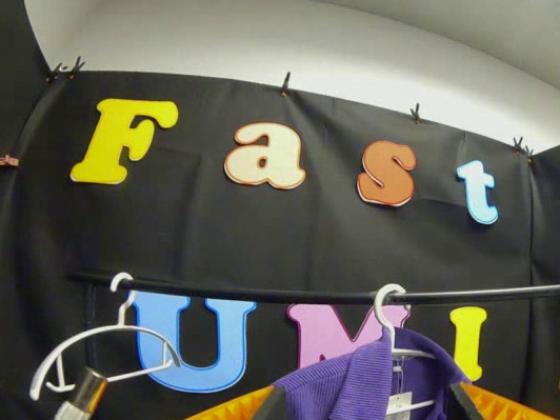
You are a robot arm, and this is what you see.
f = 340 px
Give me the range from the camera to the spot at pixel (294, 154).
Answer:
Somewhere near 1037 mm.
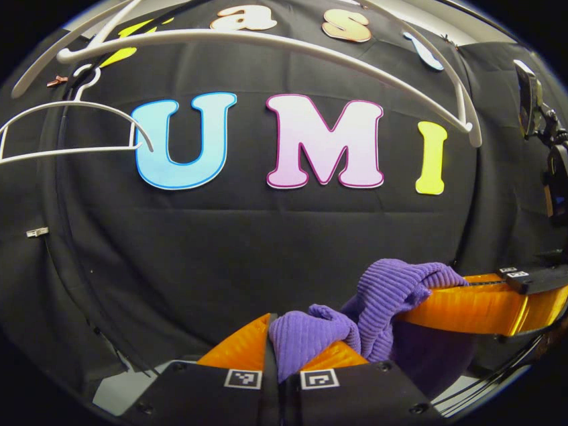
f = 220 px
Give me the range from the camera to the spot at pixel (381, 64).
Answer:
Somewhere near 507 mm.
